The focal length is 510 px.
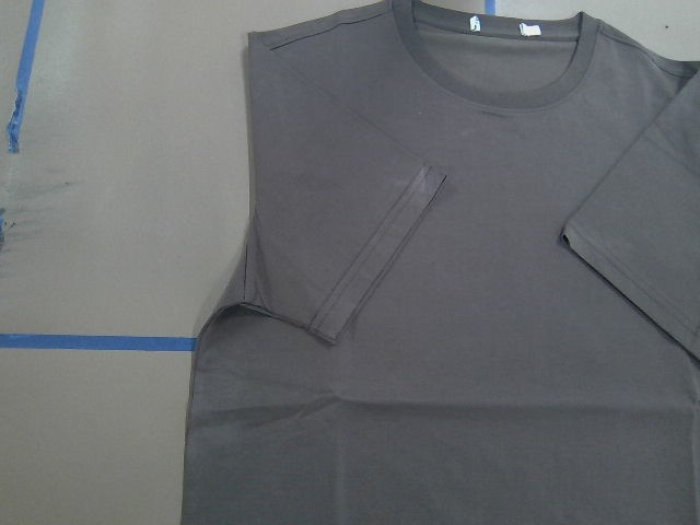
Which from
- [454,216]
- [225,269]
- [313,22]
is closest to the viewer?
[225,269]

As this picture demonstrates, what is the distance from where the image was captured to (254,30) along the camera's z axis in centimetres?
44.6

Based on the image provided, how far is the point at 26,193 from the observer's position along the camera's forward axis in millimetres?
386

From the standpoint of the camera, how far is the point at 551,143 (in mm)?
453

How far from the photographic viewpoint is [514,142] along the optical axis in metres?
0.448

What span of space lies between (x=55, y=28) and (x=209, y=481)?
1.262ft

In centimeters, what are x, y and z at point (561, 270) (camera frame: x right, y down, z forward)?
(17.5, 0.4, 42.2)

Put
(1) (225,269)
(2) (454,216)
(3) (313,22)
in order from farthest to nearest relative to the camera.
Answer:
(3) (313,22) → (2) (454,216) → (1) (225,269)

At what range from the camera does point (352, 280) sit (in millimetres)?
398

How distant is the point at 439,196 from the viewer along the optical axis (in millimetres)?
426

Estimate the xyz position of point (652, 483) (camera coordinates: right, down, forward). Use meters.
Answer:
(0.230, 0.166, 0.385)

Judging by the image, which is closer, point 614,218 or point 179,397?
point 179,397

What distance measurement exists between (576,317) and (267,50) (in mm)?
345

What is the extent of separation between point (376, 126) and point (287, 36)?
0.376 ft

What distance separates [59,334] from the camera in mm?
364

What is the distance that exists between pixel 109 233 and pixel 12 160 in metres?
0.097

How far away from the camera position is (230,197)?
1.331ft

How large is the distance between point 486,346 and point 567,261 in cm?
10.3

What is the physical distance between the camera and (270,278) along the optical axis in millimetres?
391

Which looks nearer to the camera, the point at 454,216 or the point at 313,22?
the point at 454,216

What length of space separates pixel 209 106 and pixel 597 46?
36.8 centimetres

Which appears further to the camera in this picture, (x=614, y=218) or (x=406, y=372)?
(x=614, y=218)

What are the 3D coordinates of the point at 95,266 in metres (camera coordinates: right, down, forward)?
(-0.190, 0.001, 0.379)
